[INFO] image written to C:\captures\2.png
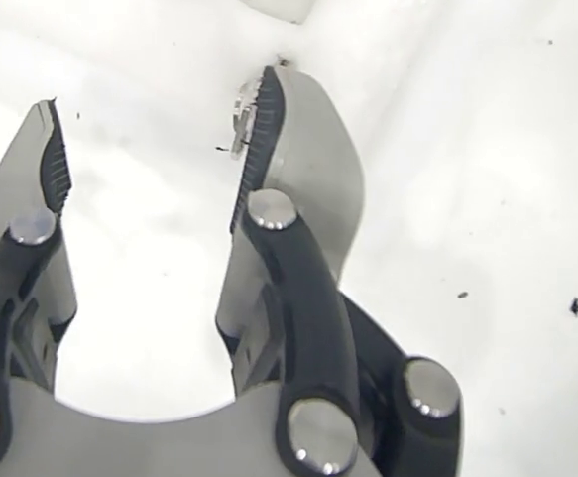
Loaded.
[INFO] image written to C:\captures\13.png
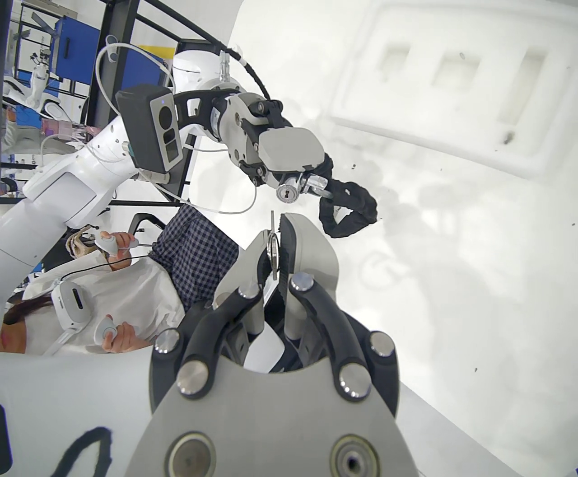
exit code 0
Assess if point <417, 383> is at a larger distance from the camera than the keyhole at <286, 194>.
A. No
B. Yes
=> B. Yes
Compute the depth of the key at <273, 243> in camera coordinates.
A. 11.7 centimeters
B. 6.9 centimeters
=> A. 11.7 centimeters
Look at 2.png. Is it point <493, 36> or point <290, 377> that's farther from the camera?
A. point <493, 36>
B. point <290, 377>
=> A. point <493, 36>
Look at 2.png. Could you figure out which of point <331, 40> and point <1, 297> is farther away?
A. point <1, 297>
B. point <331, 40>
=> B. point <331, 40>
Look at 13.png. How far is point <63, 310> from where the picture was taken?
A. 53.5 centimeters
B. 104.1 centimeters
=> A. 53.5 centimeters
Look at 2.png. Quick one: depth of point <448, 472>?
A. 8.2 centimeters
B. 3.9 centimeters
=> A. 8.2 centimeters
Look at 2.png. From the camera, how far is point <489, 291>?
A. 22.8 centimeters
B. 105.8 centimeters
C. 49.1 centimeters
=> A. 22.8 centimeters
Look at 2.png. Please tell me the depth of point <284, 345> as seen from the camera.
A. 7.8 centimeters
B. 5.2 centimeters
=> A. 7.8 centimeters
